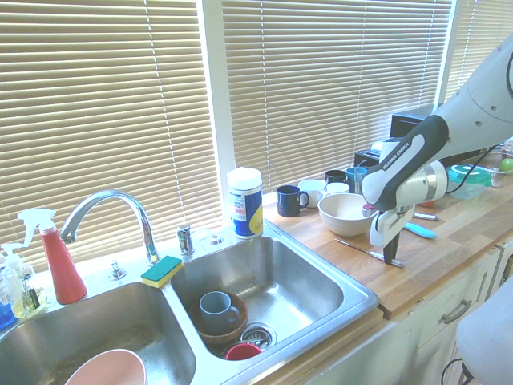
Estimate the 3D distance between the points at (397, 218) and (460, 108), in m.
0.38
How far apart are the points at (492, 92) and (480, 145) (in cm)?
9.3
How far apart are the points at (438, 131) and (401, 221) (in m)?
0.38
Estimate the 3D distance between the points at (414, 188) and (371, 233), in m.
0.17
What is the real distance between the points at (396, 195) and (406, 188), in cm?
2.7
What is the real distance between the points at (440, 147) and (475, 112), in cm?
6.8
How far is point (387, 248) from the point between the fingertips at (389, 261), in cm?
5.6
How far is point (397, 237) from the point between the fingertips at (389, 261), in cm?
7.3
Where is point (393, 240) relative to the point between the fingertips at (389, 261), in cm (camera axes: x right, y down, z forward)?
-1.2, -6.5, -4.7
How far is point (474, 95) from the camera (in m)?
0.46
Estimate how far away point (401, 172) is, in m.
0.58
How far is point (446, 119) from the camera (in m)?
0.50
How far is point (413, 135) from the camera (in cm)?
54.4
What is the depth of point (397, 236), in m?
0.85
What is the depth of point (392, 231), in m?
0.79
